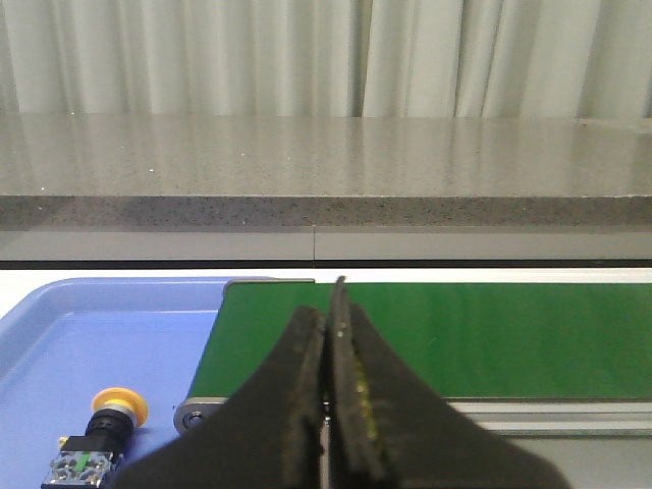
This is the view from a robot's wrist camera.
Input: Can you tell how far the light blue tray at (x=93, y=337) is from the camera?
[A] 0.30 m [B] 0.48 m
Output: [B]
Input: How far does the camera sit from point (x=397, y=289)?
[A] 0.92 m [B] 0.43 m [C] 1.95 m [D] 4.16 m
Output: [B]
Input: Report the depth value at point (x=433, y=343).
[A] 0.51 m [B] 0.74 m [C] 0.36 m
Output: [C]
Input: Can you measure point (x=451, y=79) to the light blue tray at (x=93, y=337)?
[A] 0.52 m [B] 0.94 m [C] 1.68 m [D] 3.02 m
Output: [B]
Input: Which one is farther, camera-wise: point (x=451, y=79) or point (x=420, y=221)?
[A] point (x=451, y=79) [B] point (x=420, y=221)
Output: [A]
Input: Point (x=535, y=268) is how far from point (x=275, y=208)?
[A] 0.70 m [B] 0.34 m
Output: [B]
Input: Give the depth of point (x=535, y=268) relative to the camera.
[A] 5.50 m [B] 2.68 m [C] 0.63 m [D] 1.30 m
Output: [C]
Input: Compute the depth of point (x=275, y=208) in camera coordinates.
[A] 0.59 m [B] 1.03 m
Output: [A]
